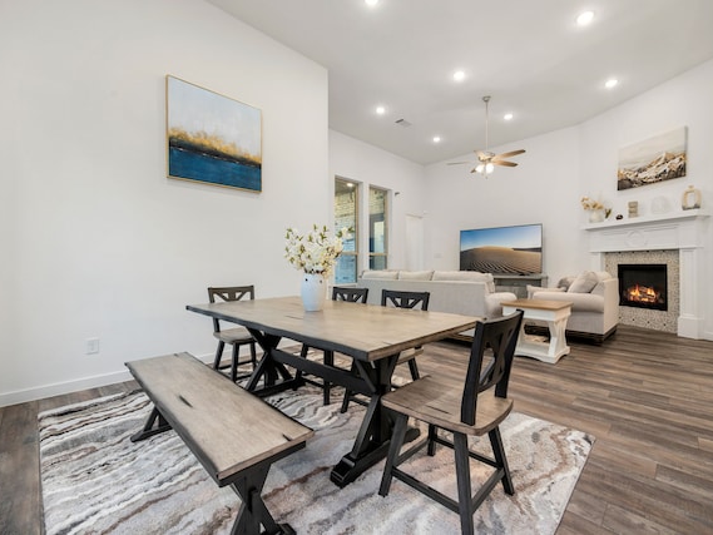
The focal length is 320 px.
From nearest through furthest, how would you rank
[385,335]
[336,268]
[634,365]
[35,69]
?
[385,335]
[35,69]
[634,365]
[336,268]

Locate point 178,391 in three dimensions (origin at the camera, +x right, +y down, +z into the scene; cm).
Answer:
(-83, 58, 154)

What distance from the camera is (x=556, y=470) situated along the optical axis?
62.0 inches

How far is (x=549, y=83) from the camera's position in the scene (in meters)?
4.62

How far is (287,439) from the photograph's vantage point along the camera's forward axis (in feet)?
3.61

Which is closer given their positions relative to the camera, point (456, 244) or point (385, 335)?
point (385, 335)

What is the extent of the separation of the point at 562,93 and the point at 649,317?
3.71m

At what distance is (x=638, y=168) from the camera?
5033 millimetres

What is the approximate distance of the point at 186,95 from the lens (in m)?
3.11

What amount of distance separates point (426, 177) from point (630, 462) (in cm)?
765

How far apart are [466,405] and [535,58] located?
464cm

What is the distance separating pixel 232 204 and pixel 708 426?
13.7 feet

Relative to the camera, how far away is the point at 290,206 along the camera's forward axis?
13.1 ft

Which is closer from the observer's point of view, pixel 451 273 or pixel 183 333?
pixel 183 333

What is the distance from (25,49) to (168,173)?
45.7 inches

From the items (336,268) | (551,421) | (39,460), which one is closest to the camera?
(39,460)

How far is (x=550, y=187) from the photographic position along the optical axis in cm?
648

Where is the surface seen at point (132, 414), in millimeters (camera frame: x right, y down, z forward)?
(-1508, 987, 2214)

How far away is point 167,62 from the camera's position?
303cm

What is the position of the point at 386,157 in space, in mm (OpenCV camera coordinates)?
(703, -2548, 7454)

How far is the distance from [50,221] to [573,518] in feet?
12.0

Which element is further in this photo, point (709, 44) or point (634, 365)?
point (709, 44)

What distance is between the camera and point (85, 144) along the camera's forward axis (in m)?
2.62
